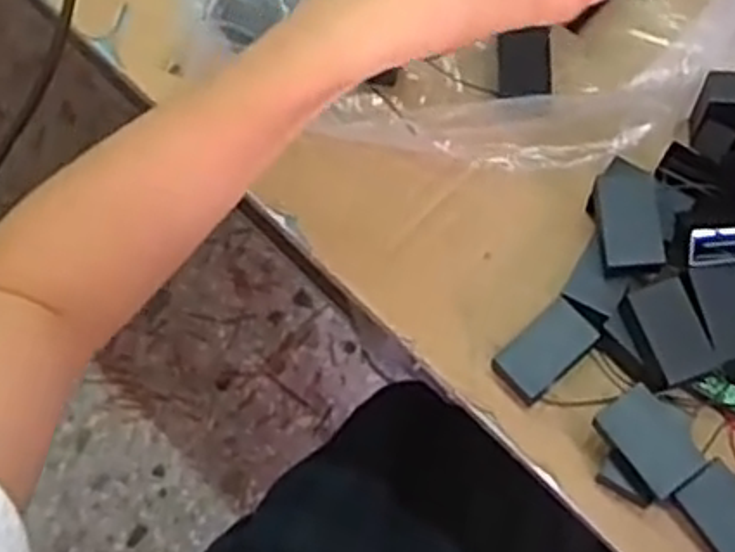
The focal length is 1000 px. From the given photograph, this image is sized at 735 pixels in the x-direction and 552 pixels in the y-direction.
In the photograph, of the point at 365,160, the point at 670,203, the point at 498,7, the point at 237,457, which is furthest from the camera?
the point at 237,457

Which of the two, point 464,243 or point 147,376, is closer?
point 464,243

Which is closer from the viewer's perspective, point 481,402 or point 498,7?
point 498,7

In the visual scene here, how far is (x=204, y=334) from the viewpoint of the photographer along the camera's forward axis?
1314mm

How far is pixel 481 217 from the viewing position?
525 millimetres

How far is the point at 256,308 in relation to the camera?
4.336 ft

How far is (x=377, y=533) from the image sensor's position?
0.652 metres

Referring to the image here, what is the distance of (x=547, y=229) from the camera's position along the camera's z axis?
51.0cm

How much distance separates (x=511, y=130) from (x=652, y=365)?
148 millimetres

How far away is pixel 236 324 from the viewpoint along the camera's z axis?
4.317 ft

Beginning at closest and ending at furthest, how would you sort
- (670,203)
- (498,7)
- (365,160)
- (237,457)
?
(498,7), (670,203), (365,160), (237,457)

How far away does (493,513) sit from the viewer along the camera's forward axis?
2.131 feet

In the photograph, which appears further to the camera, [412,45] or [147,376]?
[147,376]

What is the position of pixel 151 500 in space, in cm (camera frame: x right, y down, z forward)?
(-26.0, 27.4, 124.0)

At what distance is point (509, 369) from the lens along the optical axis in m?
0.480

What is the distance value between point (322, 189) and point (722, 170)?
206mm

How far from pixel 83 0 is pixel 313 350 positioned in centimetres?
74.0

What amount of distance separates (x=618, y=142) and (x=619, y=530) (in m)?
0.194

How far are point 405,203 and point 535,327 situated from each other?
0.099 meters

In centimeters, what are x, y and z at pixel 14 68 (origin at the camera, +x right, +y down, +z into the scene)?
(-48.3, -28.5, 146.7)

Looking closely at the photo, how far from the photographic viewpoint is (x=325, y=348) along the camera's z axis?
128.9cm

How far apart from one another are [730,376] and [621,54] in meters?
0.189

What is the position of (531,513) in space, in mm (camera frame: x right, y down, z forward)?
(107, 154, 638)
